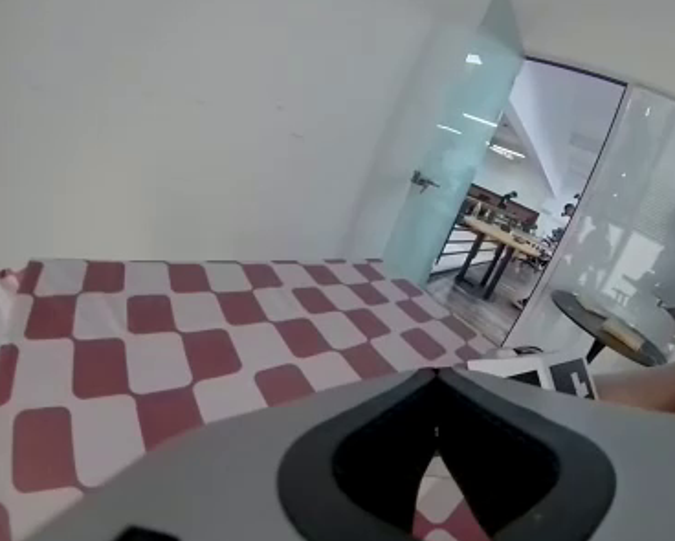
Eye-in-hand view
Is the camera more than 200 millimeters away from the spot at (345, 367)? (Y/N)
Y
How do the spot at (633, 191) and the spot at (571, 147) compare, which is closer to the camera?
spot at (633, 191)
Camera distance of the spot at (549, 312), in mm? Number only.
1802
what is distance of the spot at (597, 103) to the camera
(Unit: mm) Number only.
1335
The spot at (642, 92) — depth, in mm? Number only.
918
